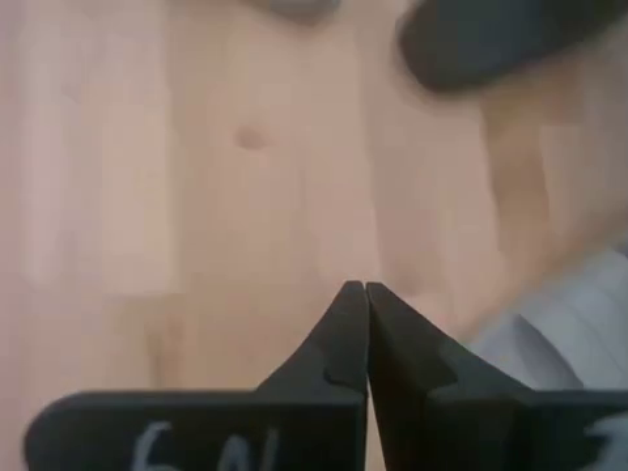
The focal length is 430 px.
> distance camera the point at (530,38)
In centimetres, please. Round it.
31 centimetres
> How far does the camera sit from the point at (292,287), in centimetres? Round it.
29 centimetres
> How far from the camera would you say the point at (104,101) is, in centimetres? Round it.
29 centimetres
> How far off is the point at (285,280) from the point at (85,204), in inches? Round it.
6 inches
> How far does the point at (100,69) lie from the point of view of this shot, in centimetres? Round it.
30 centimetres
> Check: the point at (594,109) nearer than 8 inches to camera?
No
